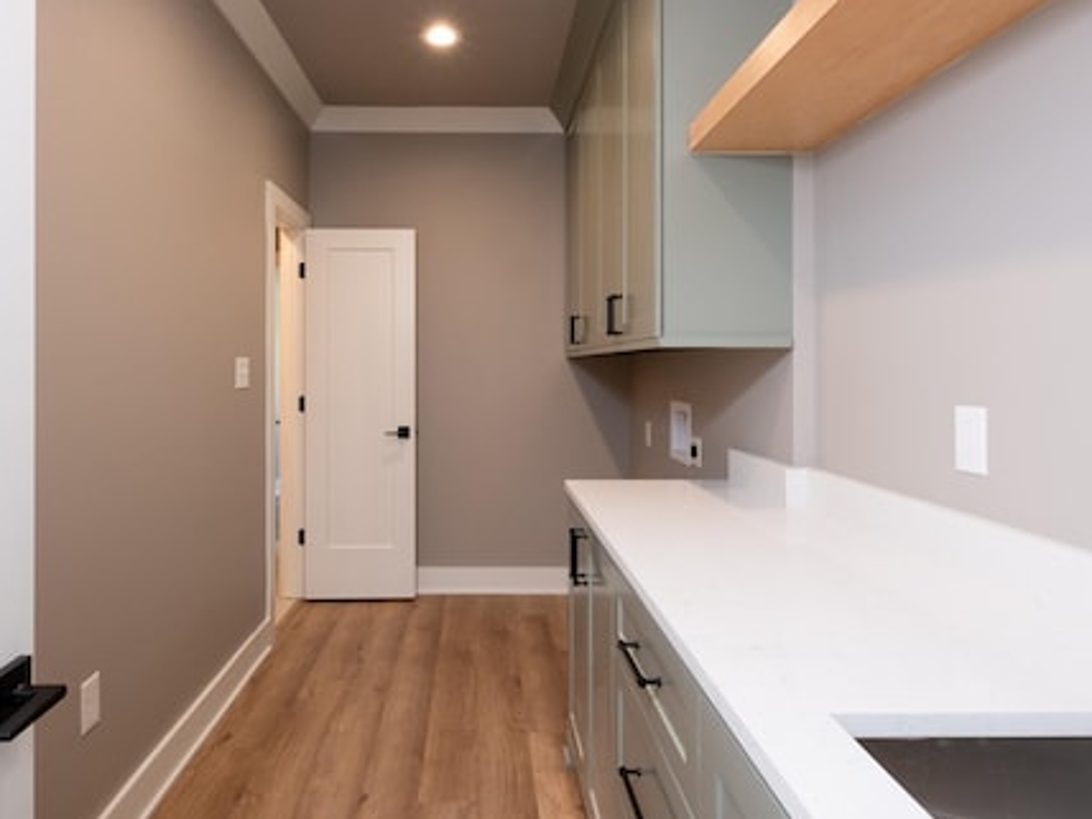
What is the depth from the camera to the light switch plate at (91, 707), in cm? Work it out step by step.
Opposite edges: (90, 674), (90, 731)
Real size across the view ≈ 13.9 cm
Apparent size = 731 − 674 = 57 px
Focal length ≈ 690 px
Distance = focal length × real size / apparent size = 690 × 13.9 / 57 = 168.3 cm
